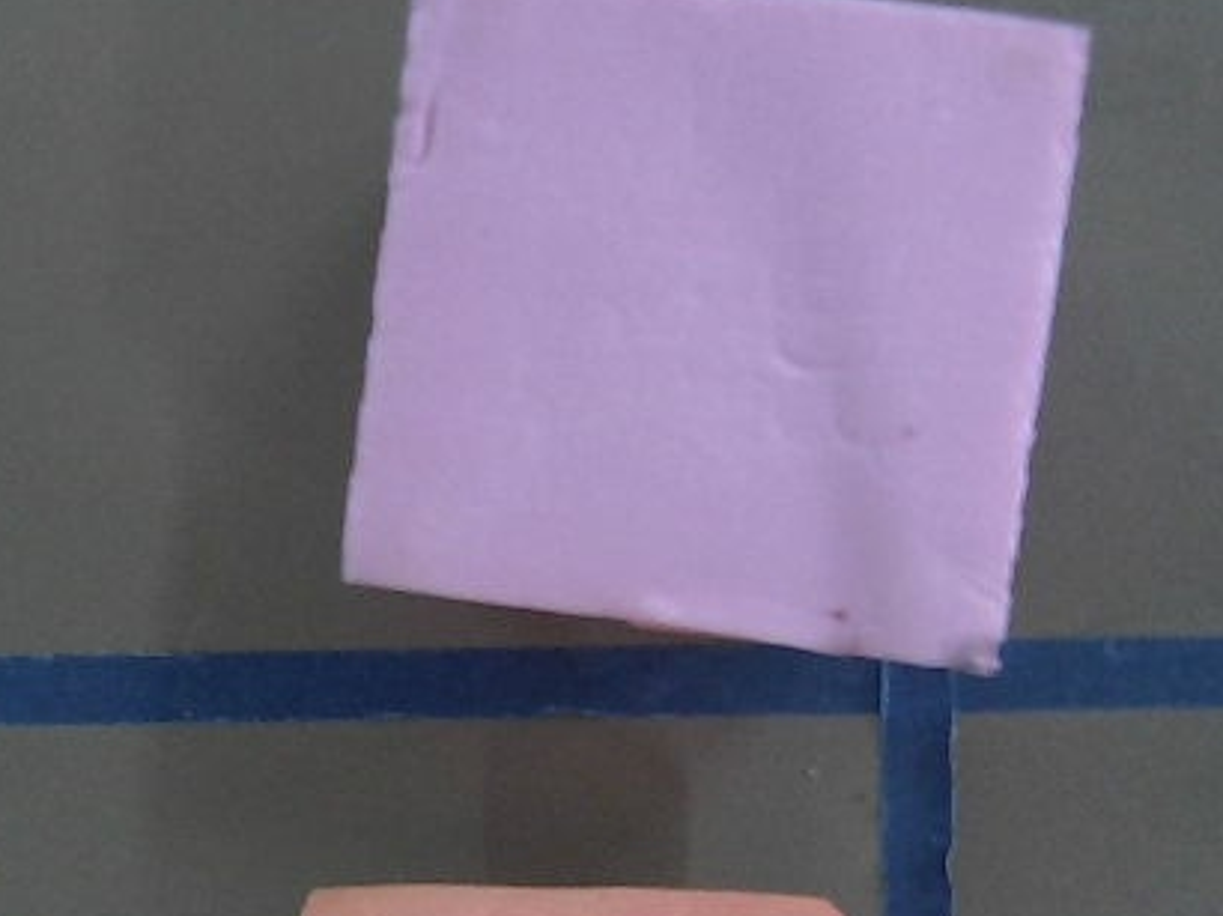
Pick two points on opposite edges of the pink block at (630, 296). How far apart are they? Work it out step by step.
True size ≈ 6.1 cm
Opposite edges: (379, 264), (1041, 350)
Apparent size = √((1041 - 379)² + (350 - 264)²) = 668 px
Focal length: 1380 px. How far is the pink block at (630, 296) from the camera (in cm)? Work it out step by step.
Depth = focal length · true size / apparent size = 1380 · 6.1 / 668 = 12.6 cm
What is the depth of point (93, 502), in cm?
18.8
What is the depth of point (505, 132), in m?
0.13
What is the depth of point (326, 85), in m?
0.19
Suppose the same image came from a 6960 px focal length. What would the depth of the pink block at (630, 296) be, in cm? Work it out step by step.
Depth = focal length · true size / apparent size = 6960 · 6.1 / 668 = 63.6 cm
